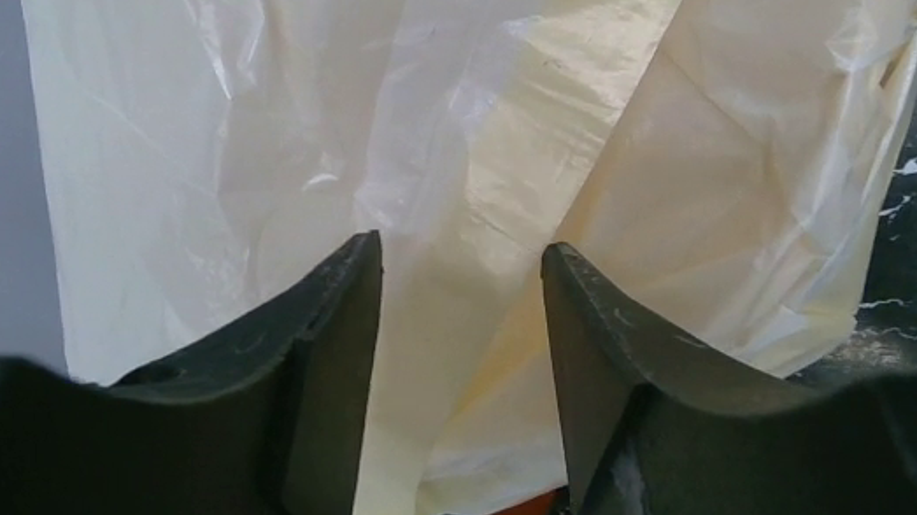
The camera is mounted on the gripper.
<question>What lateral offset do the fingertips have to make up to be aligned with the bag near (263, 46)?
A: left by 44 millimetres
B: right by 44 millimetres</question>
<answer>A</answer>
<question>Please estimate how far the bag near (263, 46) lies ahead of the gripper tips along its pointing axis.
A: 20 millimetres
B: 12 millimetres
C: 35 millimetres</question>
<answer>C</answer>
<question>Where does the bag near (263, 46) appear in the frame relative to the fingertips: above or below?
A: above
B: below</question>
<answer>A</answer>
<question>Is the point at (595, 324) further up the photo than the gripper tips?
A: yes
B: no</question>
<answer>B</answer>
